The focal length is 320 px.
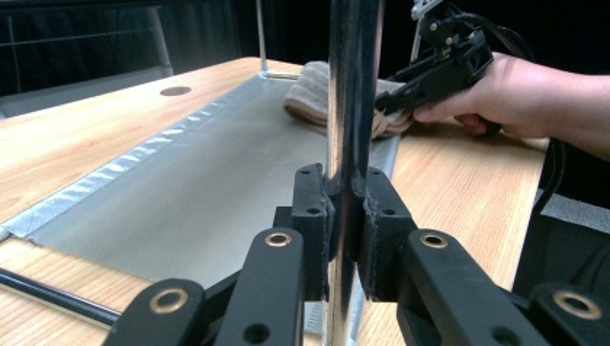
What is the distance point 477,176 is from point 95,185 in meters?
0.357

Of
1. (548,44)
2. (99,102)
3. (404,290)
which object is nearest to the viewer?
(404,290)

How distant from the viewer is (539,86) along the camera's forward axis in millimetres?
292

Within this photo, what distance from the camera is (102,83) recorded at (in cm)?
149.7

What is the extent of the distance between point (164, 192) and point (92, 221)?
0.190ft

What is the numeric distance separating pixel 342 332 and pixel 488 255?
164mm

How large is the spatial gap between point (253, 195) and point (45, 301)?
15.2cm

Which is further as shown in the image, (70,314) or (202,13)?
(202,13)

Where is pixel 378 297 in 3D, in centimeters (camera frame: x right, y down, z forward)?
(1.9, 3.3, 8.2)

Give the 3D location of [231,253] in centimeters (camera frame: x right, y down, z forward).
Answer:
(-5.1, 5.6, 21.8)

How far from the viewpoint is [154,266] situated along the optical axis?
20.9cm

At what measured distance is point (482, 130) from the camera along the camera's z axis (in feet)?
1.143

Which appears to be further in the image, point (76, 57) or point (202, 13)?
point (202, 13)

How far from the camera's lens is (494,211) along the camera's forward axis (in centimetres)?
25.3

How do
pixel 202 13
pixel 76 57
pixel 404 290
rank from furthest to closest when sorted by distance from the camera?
1. pixel 202 13
2. pixel 76 57
3. pixel 404 290

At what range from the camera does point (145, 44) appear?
1.719 metres

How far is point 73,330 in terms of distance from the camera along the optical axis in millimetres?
171

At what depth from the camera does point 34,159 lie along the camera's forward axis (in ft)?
1.087

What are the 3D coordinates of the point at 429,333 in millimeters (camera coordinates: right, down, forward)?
(26, 34, 66)

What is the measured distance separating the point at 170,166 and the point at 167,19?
76.26 inches

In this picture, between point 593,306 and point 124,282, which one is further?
point 124,282

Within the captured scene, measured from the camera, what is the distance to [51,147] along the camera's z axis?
0.355 metres

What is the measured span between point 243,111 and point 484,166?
0.306 meters
